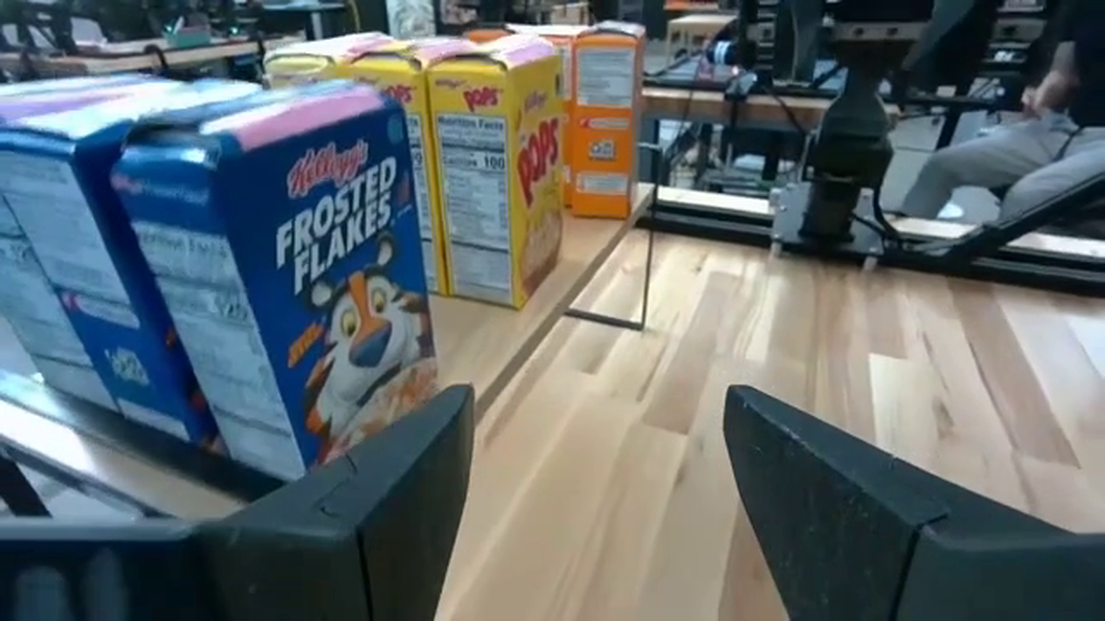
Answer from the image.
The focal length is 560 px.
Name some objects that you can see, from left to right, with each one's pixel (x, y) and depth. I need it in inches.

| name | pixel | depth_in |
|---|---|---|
| blue cereal box | [35, 314] | 7.5 |
| blue cereal box | [56, 185] | 5.8 |
| wooden shelf | [113, 57] | 104.9 |
| blue cereal box | [280, 238] | 5.8 |
| yellow cereal box | [301, 62] | 10.7 |
| yellow cereal box | [399, 73] | 10.0 |
| yellow cereal box | [498, 107] | 9.8 |
| orange cereal box | [608, 54] | 14.0 |

